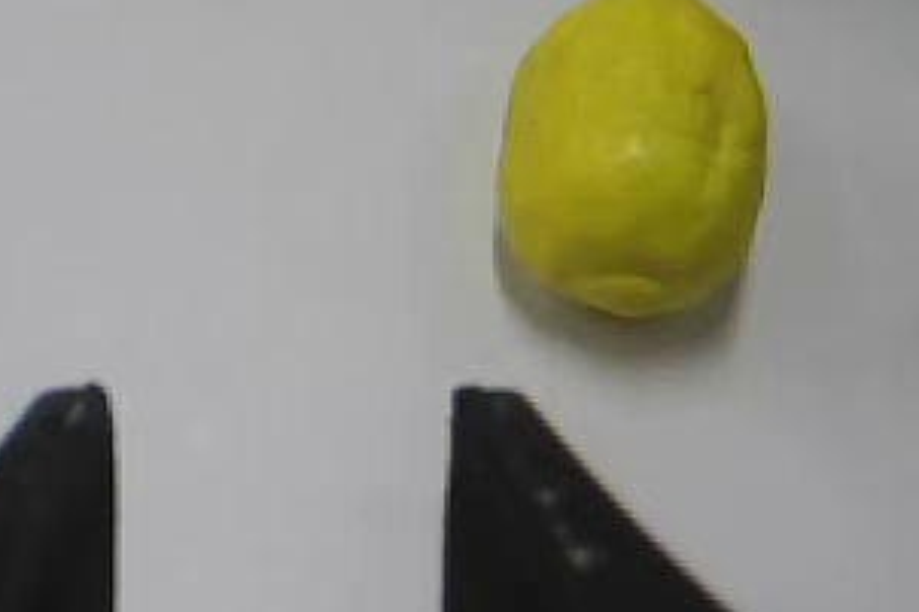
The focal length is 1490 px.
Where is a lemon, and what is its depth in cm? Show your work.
Position in the image: (634, 129)
Edges: (503, 149), (765, 149)
Apparent span = 765 - 503 = 262 px
Physical span ≈ 5.7 cm
Depth = focal length × physical span / apparent span = 1490 × 5.7 / 262 = 32.4 cm
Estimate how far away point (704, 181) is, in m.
0.321
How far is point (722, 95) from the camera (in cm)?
33.2
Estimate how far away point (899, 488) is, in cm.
32.8
